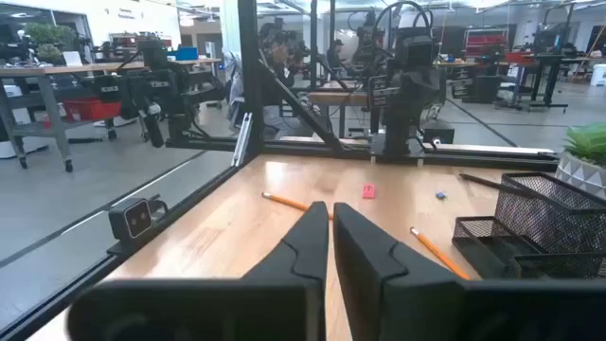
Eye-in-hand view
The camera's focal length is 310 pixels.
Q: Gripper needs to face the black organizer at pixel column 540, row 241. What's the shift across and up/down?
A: 26.2 cm right, 14.4 cm down.
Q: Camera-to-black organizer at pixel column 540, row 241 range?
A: Roughly 34.9 cm.
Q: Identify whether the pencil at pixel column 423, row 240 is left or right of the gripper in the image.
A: Right.
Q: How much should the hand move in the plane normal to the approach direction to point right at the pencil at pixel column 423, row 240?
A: 15.5 cm right, 18.2 cm down.
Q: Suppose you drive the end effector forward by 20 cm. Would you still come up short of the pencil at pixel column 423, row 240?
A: Yes.
